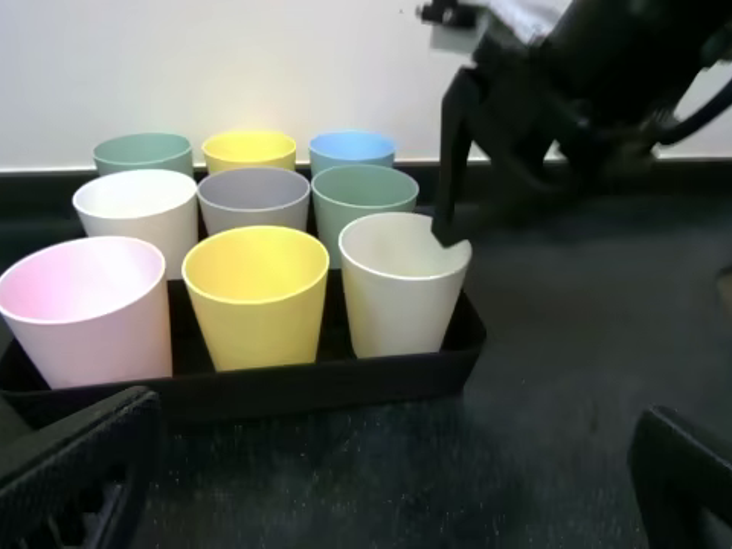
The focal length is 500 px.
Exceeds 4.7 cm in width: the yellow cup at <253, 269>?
yes
